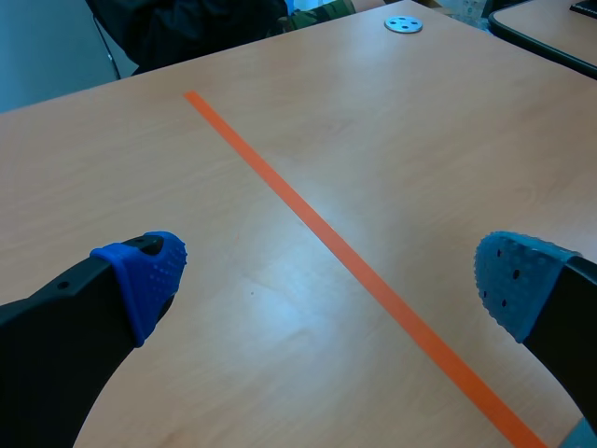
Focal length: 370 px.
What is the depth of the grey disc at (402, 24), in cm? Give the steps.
Real size ≈ 7.2 cm
Edge pixels: (384, 24), (422, 24)
Size in the image = 422 - 384 = 38 px
Depth = focal length · real size / size in the image = 370 · 7.2 / 38 = 70.1 cm
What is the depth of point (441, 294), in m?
0.339
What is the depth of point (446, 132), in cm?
49.2
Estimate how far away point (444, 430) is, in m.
0.268
